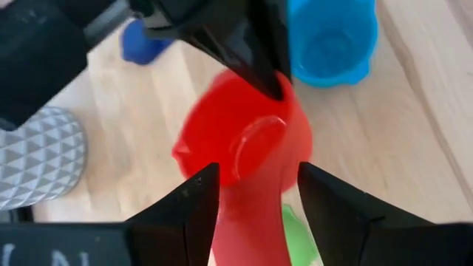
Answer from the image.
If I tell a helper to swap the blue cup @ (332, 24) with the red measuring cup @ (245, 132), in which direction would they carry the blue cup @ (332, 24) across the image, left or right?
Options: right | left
left
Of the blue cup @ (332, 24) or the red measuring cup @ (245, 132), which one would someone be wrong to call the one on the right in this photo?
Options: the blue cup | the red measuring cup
the red measuring cup
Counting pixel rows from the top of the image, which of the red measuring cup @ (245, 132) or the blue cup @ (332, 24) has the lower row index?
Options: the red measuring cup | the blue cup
the blue cup
